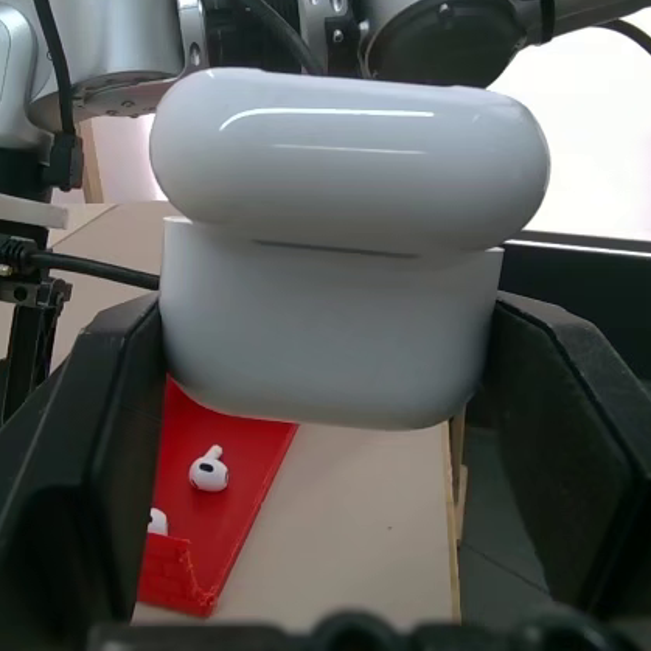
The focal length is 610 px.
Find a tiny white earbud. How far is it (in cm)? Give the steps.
Pixel: (207, 473)
Edges: (208, 449), (208, 491)
Apparent size = 491 - 449 = 42 px
Physical size ≈ 2.0 cm
Distance = focal length · physical size / apparent size = 610 · 2.0 / 42 = 29.0 cm
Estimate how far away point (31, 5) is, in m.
0.25
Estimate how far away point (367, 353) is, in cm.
8.8
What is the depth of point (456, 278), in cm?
8.5
